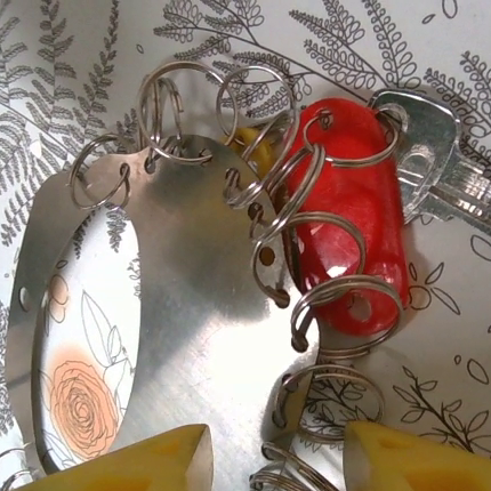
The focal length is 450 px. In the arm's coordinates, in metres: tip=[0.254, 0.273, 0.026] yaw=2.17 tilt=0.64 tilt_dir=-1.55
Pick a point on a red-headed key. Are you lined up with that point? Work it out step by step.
Red-headed key: pixel (349, 228)
Where the gripper would land if lowered vertically: (303, 423)
Error right in the image ~ 0.013 m
Error up in the image ~ 0.044 m
Image right, in the arm's axes = (cos(yaw), sin(yaw)) = (cos(2.17), sin(2.17)) = (-0.564, 0.826)
Image up, in the arm's axes = (-sin(yaw), cos(yaw)) = (-0.826, -0.564)
Move = error right * image right + error up * image up = 0.013 * (-0.564, 0.826) + 0.044 * (-0.826, -0.564) = (-0.044, -0.014) m
New position = tip + move = (0.254, 0.273) + (-0.044, -0.014) = (0.210, 0.259) m
Distance to move = sqrt((-0.044)**2 + (-0.014)**2) = 0.046 m
Lined up (within 0.02 m)? 0.046 >= 0.02, so no
